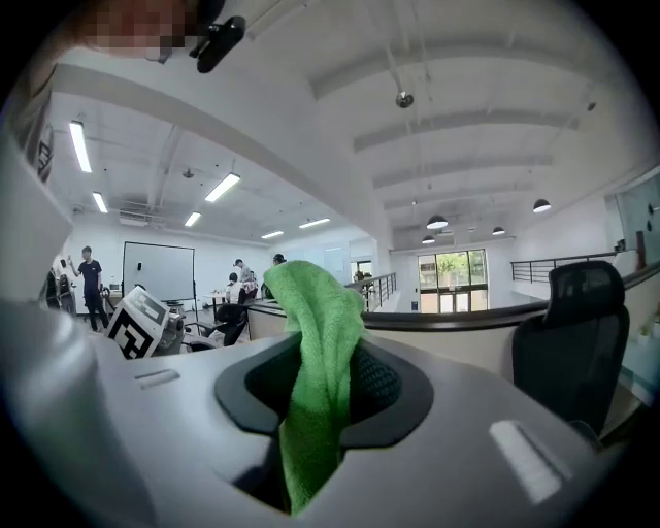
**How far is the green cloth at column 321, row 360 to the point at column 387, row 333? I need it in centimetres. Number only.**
51.7

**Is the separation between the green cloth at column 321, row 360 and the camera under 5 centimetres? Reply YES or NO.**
NO

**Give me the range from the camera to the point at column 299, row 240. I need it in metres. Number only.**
6.353

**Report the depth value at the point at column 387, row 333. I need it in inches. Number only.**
19.7

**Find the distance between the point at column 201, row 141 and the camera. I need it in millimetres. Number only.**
1970

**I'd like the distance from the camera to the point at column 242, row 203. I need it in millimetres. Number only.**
4437

